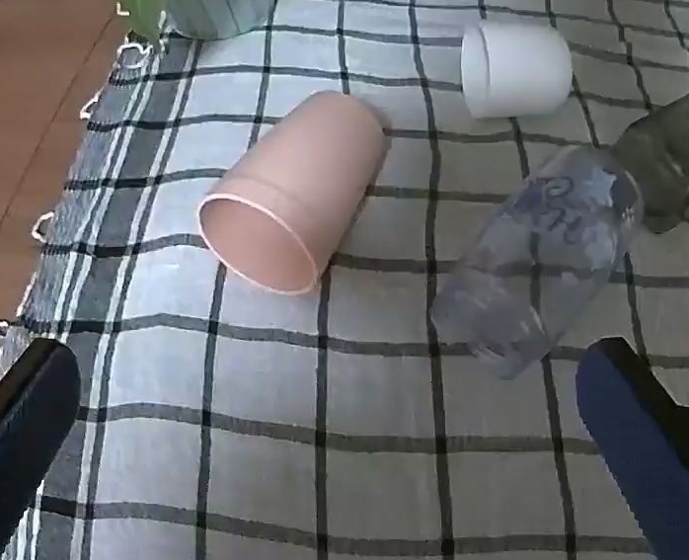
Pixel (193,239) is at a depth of 360 mm.
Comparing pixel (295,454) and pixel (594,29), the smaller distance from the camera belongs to pixel (295,454).
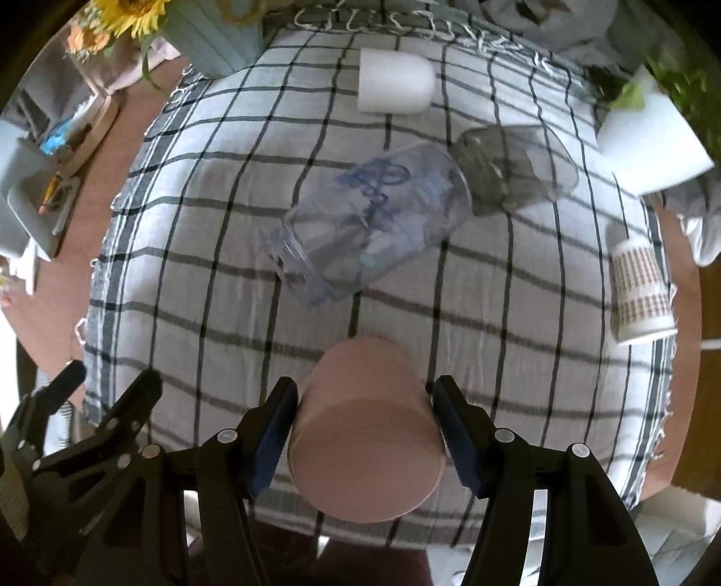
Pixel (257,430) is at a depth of 77 mm.
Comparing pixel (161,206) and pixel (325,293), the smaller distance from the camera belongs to pixel (325,293).
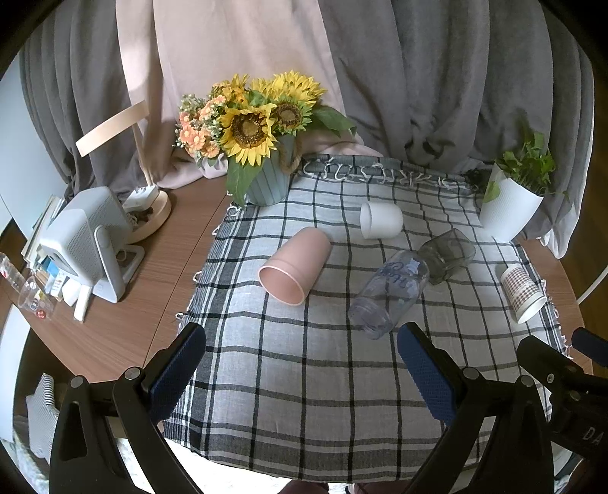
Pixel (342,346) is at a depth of 292 mm.
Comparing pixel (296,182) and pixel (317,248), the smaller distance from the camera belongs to pixel (317,248).
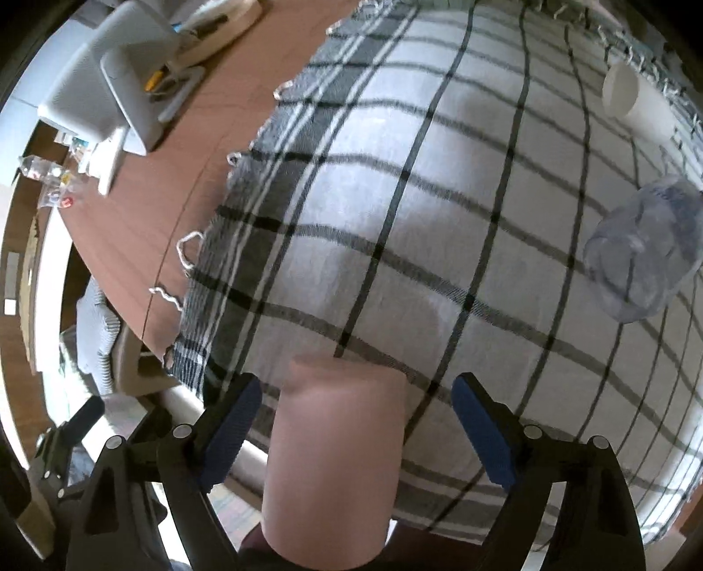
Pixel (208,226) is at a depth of 191 mm.
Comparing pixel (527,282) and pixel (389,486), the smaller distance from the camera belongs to pixel (389,486).
